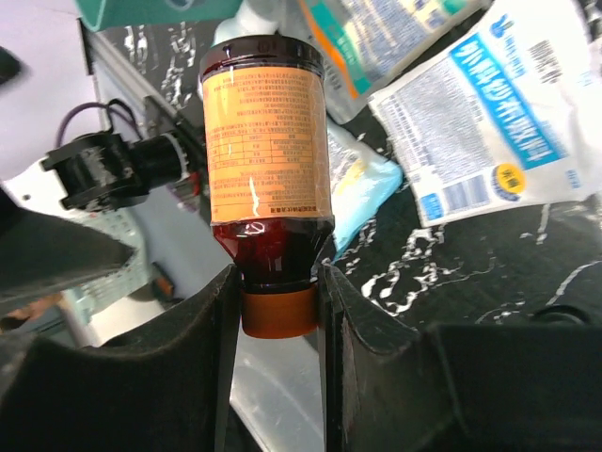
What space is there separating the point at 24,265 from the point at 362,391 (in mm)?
167

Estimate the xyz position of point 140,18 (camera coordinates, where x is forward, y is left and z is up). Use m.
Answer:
(0.238, 0.105, 0.137)

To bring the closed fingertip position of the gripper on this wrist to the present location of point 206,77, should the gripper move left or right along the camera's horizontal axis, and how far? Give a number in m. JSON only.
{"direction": "left", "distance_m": 0.023}

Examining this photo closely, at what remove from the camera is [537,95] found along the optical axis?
0.160 meters

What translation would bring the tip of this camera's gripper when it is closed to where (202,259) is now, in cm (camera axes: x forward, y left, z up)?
(44.8, 15.2, -3.1)

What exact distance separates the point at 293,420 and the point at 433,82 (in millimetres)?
530

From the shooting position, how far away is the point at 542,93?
0.521ft

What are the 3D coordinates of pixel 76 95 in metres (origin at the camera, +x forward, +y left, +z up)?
(0.655, 0.402, 0.239)

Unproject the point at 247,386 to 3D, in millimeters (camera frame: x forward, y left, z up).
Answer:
(655, 96, -278)

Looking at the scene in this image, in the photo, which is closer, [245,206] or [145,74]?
[245,206]

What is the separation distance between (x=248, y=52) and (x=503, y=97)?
0.411 feet

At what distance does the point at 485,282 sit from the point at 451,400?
0.226 m

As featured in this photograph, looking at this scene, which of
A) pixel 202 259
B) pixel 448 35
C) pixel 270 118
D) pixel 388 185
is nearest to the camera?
pixel 270 118

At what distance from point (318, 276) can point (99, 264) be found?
100 millimetres

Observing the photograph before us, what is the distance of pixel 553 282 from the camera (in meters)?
0.206

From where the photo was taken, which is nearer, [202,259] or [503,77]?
[503,77]

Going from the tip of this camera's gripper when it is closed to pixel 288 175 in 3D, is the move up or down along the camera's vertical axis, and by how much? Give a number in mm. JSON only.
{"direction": "up", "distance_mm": 34}

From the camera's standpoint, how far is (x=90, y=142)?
0.392 metres

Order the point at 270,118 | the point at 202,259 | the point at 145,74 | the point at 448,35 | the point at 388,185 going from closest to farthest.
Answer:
the point at 270,118 → the point at 448,35 → the point at 388,185 → the point at 145,74 → the point at 202,259

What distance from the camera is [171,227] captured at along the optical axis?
2.143ft

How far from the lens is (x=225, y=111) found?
118mm

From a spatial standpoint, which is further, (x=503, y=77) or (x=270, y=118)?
(x=503, y=77)

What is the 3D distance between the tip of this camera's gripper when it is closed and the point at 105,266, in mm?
80

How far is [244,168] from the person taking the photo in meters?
0.117

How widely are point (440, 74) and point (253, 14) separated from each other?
0.450 ft

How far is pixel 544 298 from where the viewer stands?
213 millimetres

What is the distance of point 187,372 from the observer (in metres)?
0.069
